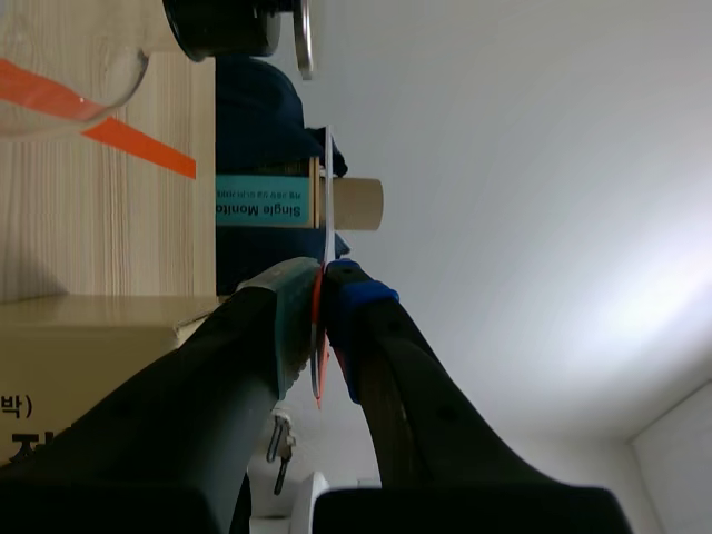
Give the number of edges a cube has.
A cube has 12 edges.
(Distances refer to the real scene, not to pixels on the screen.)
The spot at pixel (461, 159) to the spot at pixel (676, 225), how far?
0.657 metres
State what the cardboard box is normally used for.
Packing, storing or shipping things.
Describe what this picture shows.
A black gripper with blue and grey wrapping on its fingertips holds a thin, flat object seen edge-on, near a light wood surface with a cardboard box, a clear container and an orange strip, with a white ceiling or wall beyond.
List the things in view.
A black two-fingered gripper, a thin object between its fingers, a cardboard box, a clear container, an orange strip, a teal-labelled box, a tan cylinder, dark fabric and a wooden surface.
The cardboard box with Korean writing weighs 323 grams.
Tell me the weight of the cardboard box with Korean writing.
The cardboard box weighs 323 grams.
